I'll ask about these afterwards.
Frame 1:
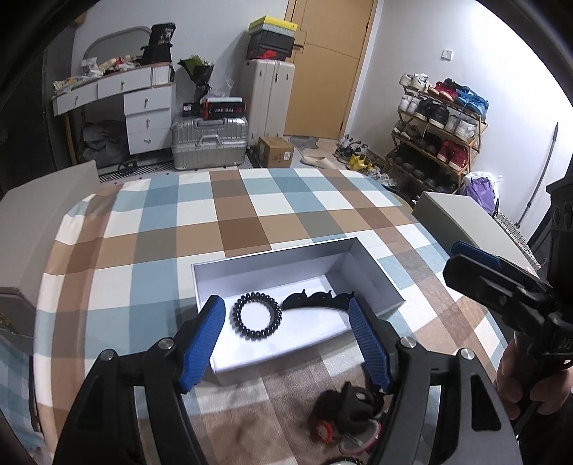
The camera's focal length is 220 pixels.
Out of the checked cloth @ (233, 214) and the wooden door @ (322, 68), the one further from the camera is the wooden door.
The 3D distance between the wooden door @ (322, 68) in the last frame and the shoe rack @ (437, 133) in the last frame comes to 124.2 cm.
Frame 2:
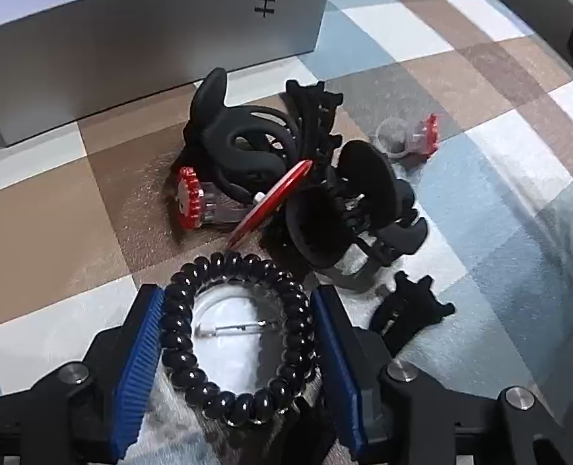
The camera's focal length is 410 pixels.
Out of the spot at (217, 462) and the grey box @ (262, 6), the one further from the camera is the grey box @ (262, 6).
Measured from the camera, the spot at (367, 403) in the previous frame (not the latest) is 14.6 cm away.
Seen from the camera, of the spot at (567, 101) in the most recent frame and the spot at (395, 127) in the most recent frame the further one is the spot at (567, 101) in the most recent frame.
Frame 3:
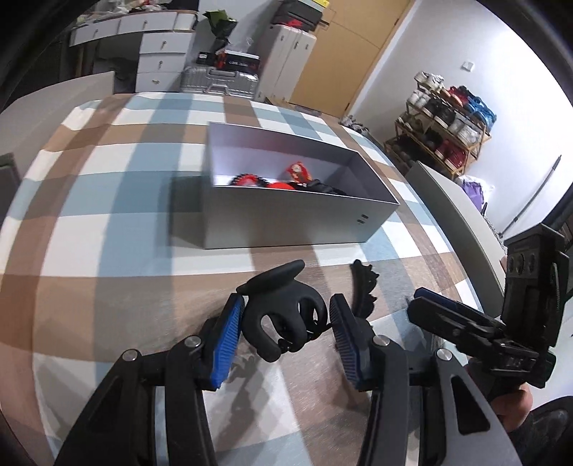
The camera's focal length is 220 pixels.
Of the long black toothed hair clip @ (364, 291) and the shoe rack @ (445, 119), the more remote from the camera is the shoe rack.
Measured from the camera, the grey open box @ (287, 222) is 17.2 cm away.
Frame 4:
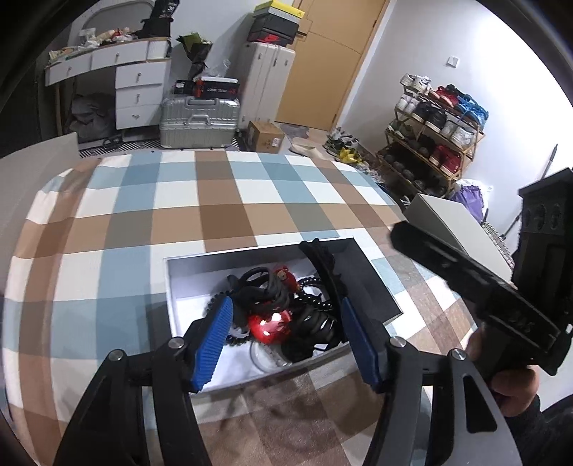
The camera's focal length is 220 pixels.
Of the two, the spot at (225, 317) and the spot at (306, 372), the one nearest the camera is the spot at (225, 317).
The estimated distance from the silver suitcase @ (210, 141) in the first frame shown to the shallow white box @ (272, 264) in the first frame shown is 122.1 cm.
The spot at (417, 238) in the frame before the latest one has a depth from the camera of 31.1 cm.
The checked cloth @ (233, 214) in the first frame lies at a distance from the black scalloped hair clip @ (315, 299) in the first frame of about 18.5 cm.
